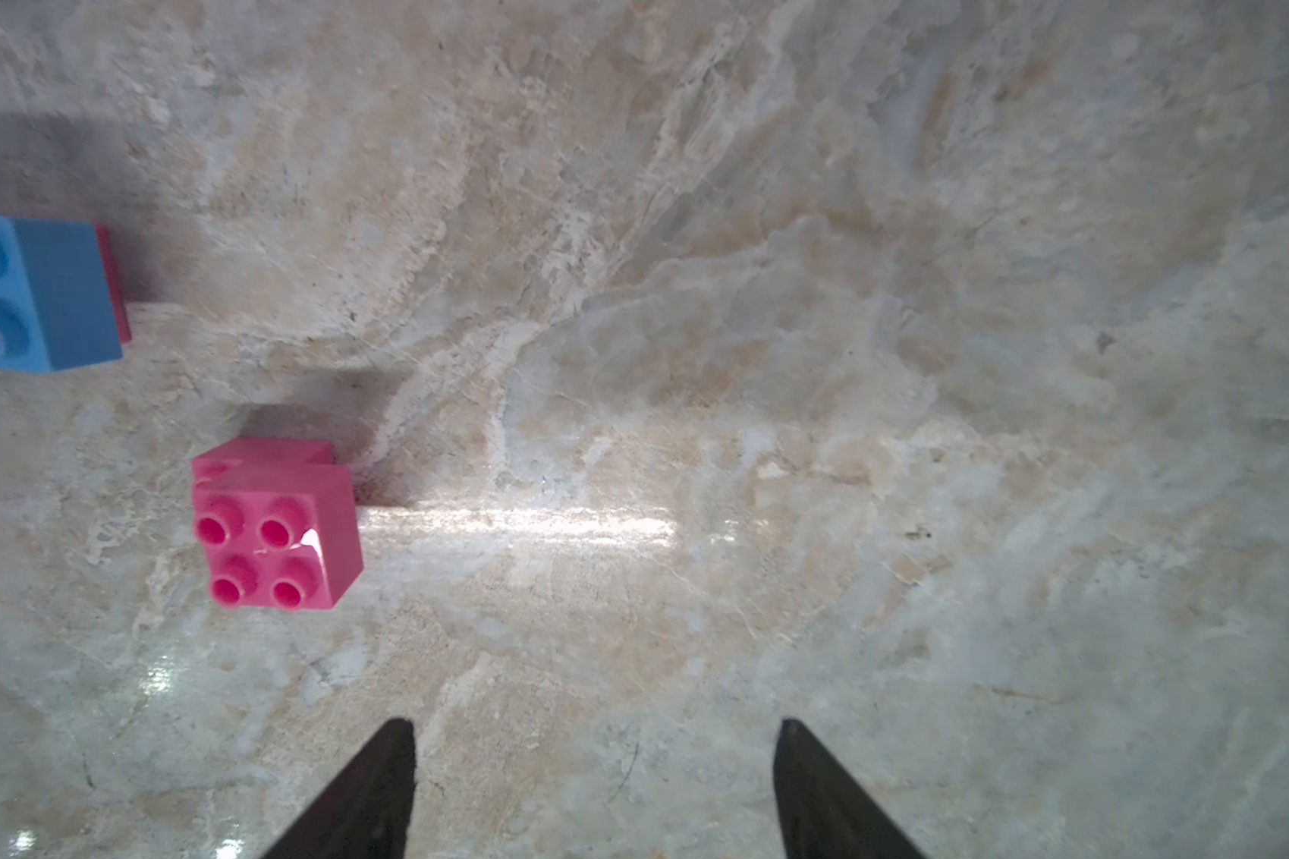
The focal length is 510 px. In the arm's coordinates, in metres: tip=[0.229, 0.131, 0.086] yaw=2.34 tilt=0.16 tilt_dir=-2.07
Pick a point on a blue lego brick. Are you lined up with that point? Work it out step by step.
Blue lego brick: pixel (9, 298)
Spot straight below the gripper: (618, 544)
Offset right in the picture ≈ -0.137 m
Offset up in the picture ≈ 0.073 m
Picture right, in the arm's axes = (cos(yaw), sin(yaw)) = (cos(2.34), sin(2.34)) = (-0.696, 0.718)
Picture up, in the arm's axes = (-sin(yaw), cos(yaw)) = (-0.718, -0.696)
Move = offset right × picture right + offset up × picture up = -0.137 × (-0.696, 0.718) + 0.073 × (-0.718, -0.696) = (0.043, -0.149) m
Goal = tip + move = (0.229, 0.131) + (0.043, -0.149) = (0.272, -0.018) m
Length of the move = √(0.043² + (-0.149)²) = 0.155 m
Lined up (within 0.02 m)? 0.155 ≥ 0.02, so no
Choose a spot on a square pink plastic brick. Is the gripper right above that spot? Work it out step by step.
Square pink plastic brick: pixel (277, 533)
Spot straight below the gripper: (618, 544)
Offset right in the picture ≈ -0.085 m
Offset up in the picture ≈ 0.020 m
Picture right, in the arm's axes = (cos(yaw), sin(yaw)) = (cos(2.34), sin(2.34)) = (-0.696, 0.718)
Picture up, in the arm's axes = (-sin(yaw), cos(yaw)) = (-0.718, -0.696)
Move = offset right × picture right + offset up × picture up = -0.085 × (-0.696, 0.718) + 0.020 × (-0.718, -0.696) = (0.045, -0.075) m
Goal = tip + move = (0.229, 0.131) + (0.045, -0.075) = (0.274, 0.056) m
Length of the move = √(0.045² + (-0.075)²) = 0.087 m
Lined up (within 0.02 m)? 0.087 ≥ 0.02, so no
